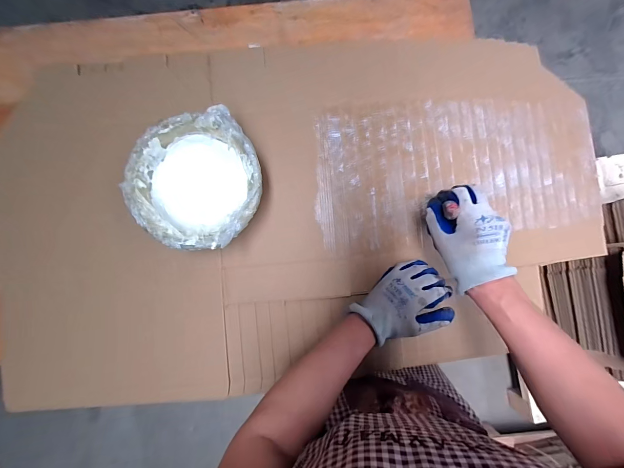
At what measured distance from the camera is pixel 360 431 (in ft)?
0.865

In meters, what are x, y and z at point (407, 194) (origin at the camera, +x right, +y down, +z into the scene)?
(0.161, -0.067, 0.504)

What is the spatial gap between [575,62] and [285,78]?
65.44 inches

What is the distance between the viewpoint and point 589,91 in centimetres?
142.0

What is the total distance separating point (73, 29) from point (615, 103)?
210.3 cm

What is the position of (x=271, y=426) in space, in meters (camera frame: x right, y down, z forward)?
(-0.044, 0.208, 0.322)

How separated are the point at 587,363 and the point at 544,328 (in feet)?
0.148

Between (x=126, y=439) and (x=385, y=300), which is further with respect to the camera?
(x=126, y=439)

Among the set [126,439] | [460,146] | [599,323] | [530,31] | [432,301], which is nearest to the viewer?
[432,301]

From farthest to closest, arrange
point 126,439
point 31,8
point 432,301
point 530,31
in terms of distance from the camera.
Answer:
point 530,31
point 31,8
point 126,439
point 432,301

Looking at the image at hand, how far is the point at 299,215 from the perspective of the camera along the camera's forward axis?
485mm

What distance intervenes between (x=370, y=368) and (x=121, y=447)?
1117mm

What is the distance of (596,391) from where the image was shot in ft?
0.950

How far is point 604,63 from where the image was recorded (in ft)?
4.629

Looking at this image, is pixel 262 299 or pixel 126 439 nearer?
pixel 262 299

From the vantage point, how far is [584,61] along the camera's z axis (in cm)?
140.7

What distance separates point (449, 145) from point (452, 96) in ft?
0.297

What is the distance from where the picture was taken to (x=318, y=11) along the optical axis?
0.566 m

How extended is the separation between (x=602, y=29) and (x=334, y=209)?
6.147 ft

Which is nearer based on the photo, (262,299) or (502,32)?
(262,299)

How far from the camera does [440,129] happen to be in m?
0.523

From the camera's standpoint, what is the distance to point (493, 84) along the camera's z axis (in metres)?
0.546

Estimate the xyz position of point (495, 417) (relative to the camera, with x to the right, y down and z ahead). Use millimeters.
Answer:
(755, 755, 1224)
